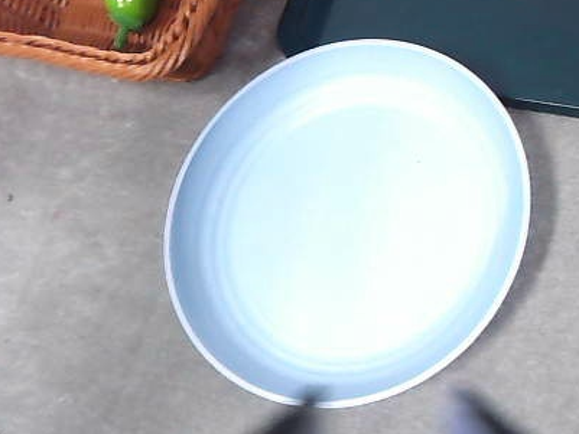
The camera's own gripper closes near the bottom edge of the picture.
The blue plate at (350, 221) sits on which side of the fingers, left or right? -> Left.
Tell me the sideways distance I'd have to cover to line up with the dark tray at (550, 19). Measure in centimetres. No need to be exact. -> Maybe 9 cm to the right.
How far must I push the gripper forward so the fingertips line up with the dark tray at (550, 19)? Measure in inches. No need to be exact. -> 11 in in the pointing direction.
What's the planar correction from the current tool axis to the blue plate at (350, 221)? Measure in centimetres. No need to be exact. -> You'd move 2 cm to the left and 3 cm down.
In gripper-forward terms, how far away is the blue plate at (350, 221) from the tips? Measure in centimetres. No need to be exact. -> Around 24 cm to go.
